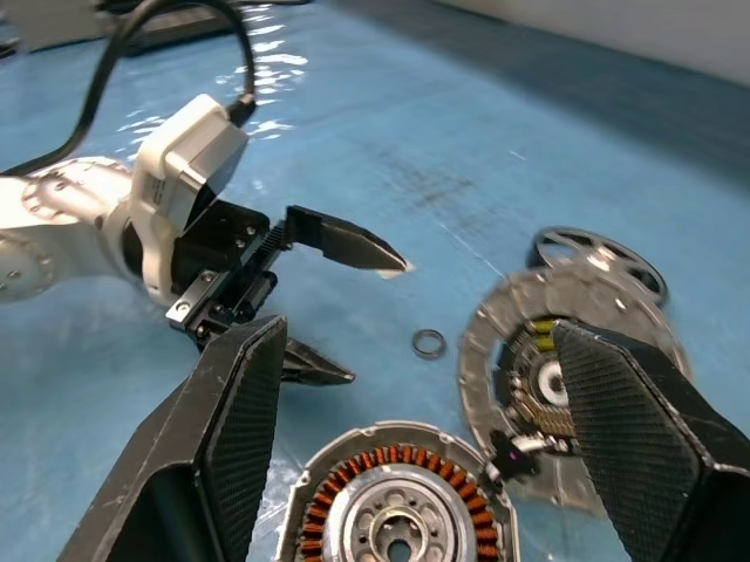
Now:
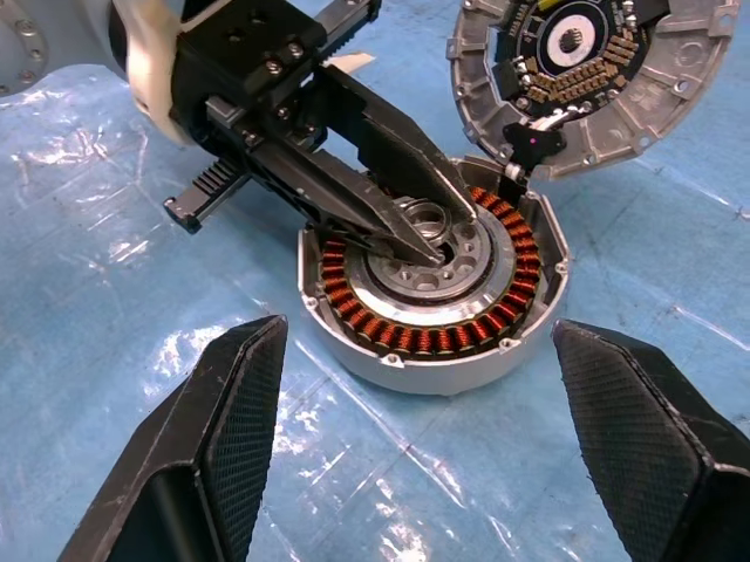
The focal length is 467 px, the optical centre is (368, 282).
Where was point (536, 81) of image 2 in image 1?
[525, 399]
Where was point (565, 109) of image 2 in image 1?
[546, 437]
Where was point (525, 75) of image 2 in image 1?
[517, 390]
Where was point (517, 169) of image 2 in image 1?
[496, 471]
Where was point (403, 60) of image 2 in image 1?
[442, 275]
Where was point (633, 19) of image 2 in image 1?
hidden
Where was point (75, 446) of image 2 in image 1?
out of view
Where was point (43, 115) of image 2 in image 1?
hidden
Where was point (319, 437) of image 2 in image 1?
out of view
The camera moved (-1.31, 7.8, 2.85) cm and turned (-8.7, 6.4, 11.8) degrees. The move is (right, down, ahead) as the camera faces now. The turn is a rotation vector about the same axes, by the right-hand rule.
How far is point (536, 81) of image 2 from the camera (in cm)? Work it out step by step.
In image 1: (525, 399)
Lens distortion: small
Without the rotation = (525, 399) rotated by (8.7, -6.4, -11.8) degrees = (479, 297)
Parallax in y = 297 - 81 = 216 px
Pixels from centre = 297 - 282 = 15 px
Depth = (focal length * move down - pixels from centre * move ahead) / parallax = (467 * 7.8 - 15 * 2.85) / 216 = (3642.6 - 42.75) / 216 = 3599.85 / 216 = 16.7 cm
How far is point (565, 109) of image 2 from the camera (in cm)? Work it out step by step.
In image 1: (546, 437)
Lens distortion: small
Without the rotation = (546, 437) rotated by (8.7, -6.4, -11.8) degrees = (503, 326)
Parallax in y = 326 - 109 = 217 px
Pixels from centre = 326 - 282 = 44 px
Depth = (focal length * move down - pixels from centre * move ahead) / parallax = (467 * 7.8 - 44 * 2.85) / 217 = (3642.6 - 125.4) / 217 = 3517.2 / 217 = 16.2 cm
